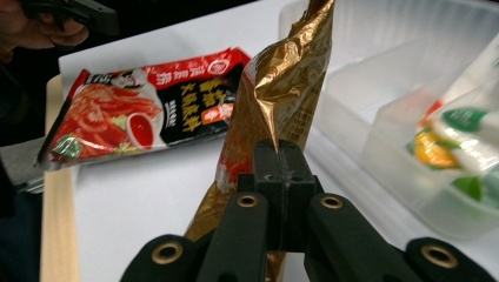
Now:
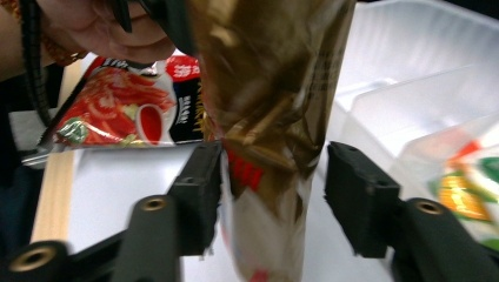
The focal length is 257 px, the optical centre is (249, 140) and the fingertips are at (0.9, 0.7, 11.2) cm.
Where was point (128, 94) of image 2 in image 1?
[115, 106]
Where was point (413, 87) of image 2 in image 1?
[379, 61]
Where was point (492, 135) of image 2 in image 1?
[452, 92]
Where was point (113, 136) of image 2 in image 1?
[107, 147]
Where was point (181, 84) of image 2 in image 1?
[165, 90]
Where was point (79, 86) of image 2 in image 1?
[65, 106]
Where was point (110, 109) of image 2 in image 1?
[100, 123]
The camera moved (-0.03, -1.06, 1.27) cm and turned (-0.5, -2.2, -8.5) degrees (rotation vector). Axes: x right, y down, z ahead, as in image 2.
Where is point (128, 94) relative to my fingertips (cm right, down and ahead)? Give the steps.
Match in image 1: (115, 106)
Lens distortion: small
Without the rotation = (115, 106) rotated by (0.5, 2.2, 8.5) degrees = (134, 86)
Parallax in y = 86 − 94 = -8 px, too small to triangulate
Estimated depth ≈ 24.9 cm
Right of the camera = (x − centre x) × depth / focal length = (128 − 249) × 24.9 / 257 = -11.7 cm
Down from the camera = (y − centre y) × depth / focal length = (94 − 140) × 24.9 / 257 = -4.5 cm
From the fingertips = (right, down, depth) − fingertips = (-11.7, -4.5, 24.9) − (0.9, 0.7, 11.2) = (-12.6, -5.2, 13.7) cm
Between the fingers? no
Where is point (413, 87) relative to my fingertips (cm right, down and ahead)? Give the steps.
Match in image 1: (379, 61)
Lens distortion: small
Without the rotation = (379, 61) rotated by (0.5, 2.2, 8.5) degrees = (403, 78)
Parallax in x = 403 − 413 = -10 px
Pixels from centre = 403 − 249 = 154 px
Depth = (focal length × move right − pixels from centre × move ahead) / parallax = (257 × (-0.03) − 154 × 1.27) / (-10) = (-7.71 − 195.58) / (-10) = -203.29 / (-10) = 20.3 cm
Right of the camera ≈ 13.1 cm
Down from the camera ≈ -4.3 cm
From the fingertips = (right, down, depth) − fingertips = (13.1, -4.3, 20.3) − (0.9, 0.7, 11.2) = (12.2, -5.0, 9.1) cm
Between the fingers? no
